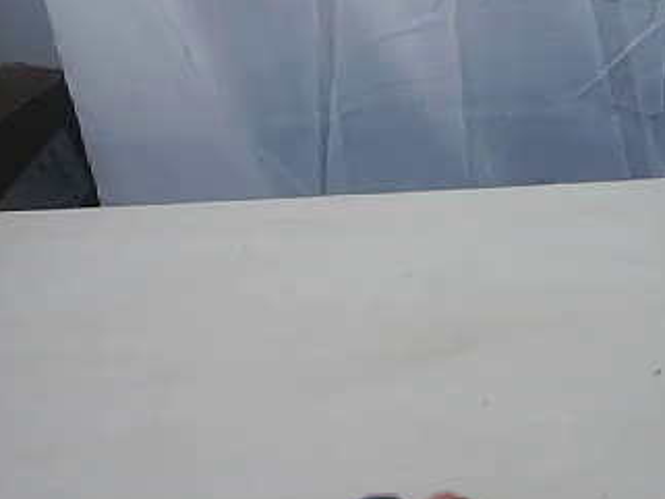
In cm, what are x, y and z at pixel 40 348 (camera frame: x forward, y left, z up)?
(57.7, 16.0, -5.5)

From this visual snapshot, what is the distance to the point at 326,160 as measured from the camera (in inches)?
33.38

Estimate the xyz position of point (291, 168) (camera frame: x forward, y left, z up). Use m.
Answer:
(0.853, 0.034, 0.067)

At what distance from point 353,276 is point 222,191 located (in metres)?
0.29

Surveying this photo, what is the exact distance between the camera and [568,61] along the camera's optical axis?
78.8cm

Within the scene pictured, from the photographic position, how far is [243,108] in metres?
0.83

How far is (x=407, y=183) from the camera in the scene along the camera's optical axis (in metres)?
0.85

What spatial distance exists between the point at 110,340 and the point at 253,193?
1.029 feet

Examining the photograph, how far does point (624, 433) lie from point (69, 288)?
1.165ft

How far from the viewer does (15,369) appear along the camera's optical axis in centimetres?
55.9

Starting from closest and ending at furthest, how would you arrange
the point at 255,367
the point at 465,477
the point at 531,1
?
the point at 465,477, the point at 255,367, the point at 531,1

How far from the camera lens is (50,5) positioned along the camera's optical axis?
2.659 feet

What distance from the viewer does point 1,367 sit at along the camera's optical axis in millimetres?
564

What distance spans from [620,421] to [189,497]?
0.637ft

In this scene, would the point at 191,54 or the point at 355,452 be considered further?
the point at 191,54

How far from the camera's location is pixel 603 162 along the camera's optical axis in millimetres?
821

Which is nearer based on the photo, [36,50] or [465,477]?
[465,477]

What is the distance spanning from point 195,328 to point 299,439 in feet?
0.43

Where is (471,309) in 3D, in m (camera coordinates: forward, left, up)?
(0.558, -0.077, -0.033)

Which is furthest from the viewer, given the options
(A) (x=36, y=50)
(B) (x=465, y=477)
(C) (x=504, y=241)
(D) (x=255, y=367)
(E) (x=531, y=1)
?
(A) (x=36, y=50)

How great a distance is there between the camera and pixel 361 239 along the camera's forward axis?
25.86 inches

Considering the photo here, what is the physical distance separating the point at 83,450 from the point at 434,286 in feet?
0.70

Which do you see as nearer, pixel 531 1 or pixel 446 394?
pixel 446 394
